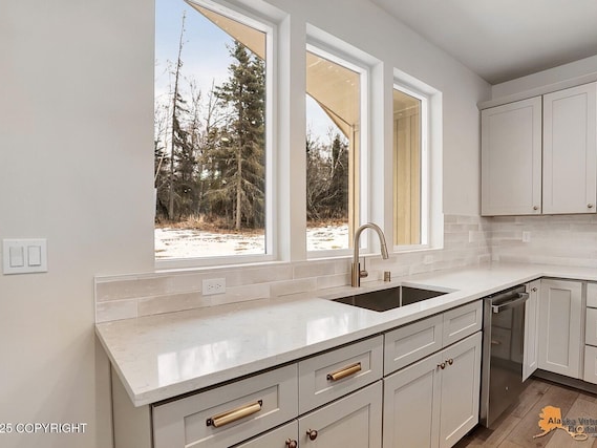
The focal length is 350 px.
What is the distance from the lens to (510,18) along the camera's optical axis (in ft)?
7.80

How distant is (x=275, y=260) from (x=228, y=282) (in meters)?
0.34

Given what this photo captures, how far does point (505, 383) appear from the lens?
2.11 metres

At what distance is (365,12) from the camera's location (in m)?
2.22

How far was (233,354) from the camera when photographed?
101 centimetres

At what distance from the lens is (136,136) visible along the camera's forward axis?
1.39 metres

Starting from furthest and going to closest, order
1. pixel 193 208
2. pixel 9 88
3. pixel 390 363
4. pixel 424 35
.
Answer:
pixel 424 35
pixel 193 208
pixel 390 363
pixel 9 88

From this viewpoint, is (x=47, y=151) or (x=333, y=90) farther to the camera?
(x=333, y=90)

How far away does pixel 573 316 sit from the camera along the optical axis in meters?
2.51

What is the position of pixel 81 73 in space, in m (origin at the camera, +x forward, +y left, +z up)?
(1.27, 0.76, 0.53)

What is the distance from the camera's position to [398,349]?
1.43 meters

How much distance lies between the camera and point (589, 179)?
2704mm

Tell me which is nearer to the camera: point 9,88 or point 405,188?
point 9,88

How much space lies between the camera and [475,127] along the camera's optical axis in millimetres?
3284

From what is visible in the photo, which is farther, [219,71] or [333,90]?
[333,90]

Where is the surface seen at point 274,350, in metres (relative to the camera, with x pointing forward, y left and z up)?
(1.03, 0.07, -0.37)

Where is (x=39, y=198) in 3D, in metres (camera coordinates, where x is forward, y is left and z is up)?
(1.19, 0.86, 0.08)

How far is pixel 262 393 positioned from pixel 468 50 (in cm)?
305

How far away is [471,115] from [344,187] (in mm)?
1740

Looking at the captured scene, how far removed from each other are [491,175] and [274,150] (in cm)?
237

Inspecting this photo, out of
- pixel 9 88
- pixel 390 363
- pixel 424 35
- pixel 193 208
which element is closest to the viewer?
pixel 9 88

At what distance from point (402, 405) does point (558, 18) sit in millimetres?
2719

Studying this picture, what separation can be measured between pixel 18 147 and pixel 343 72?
1853mm
